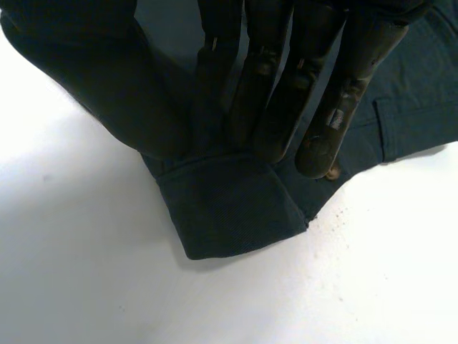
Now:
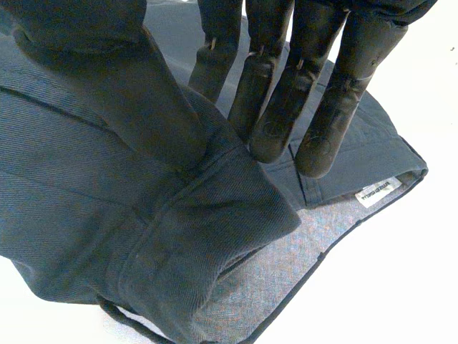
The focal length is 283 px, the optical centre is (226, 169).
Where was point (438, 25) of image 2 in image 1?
out of view
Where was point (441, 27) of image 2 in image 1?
out of view
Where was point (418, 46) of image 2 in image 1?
out of view
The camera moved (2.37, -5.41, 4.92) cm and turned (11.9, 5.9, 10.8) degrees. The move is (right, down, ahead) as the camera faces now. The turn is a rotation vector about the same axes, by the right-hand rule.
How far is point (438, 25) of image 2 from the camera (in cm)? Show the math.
Same point in image 1: out of view, so can't triangulate
Depth by eye ≈ 50.9 cm
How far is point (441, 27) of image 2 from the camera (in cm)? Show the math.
Same point in image 1: out of view, so can't triangulate
Depth by eye ≈ 50.6 cm
